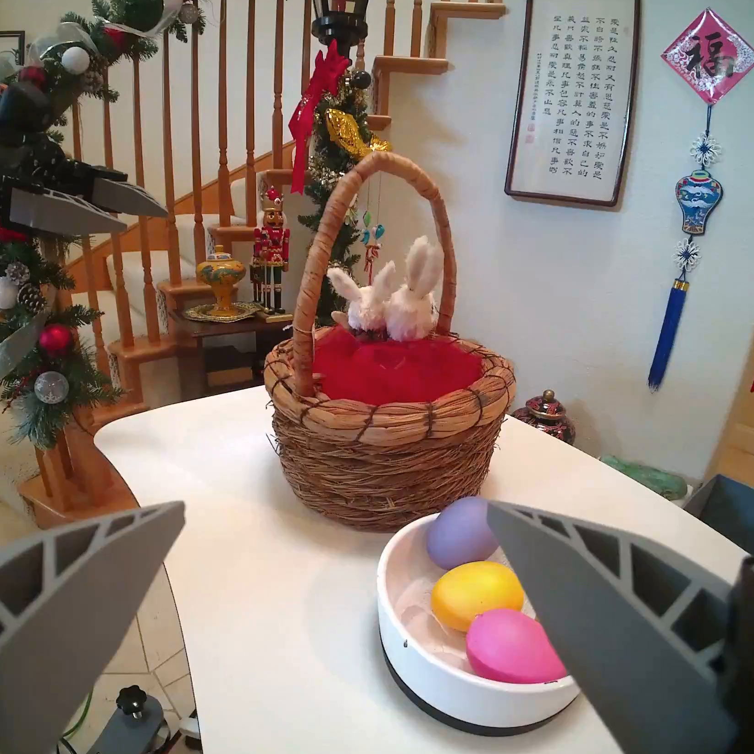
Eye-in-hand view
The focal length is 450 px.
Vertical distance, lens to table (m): 0.249
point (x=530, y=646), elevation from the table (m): 0.053
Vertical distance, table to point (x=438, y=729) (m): 0.000
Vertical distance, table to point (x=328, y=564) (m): 0.000
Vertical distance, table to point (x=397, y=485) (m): 0.056
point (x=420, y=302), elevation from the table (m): 0.161
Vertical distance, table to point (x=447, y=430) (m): 0.105
